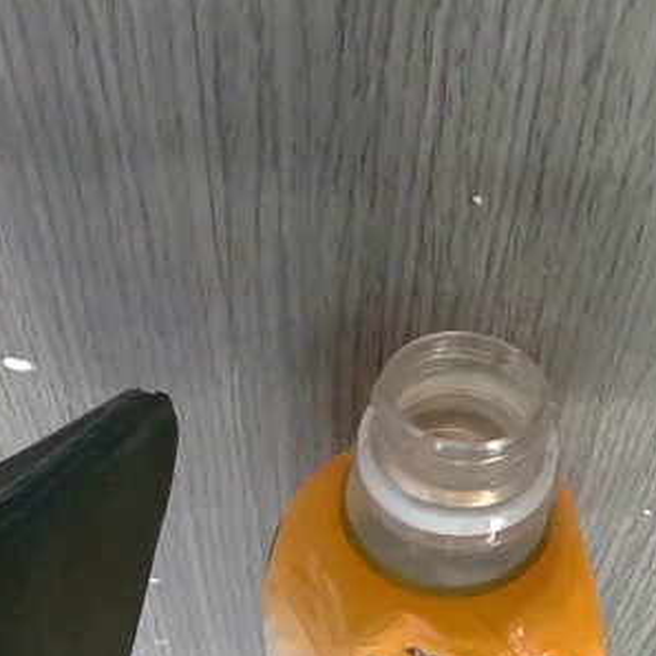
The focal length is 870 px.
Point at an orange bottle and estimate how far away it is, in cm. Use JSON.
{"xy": [434, 632], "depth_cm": 13.0}
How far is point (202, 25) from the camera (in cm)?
11.8
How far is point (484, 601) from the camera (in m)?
0.133
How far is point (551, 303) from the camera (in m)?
0.151
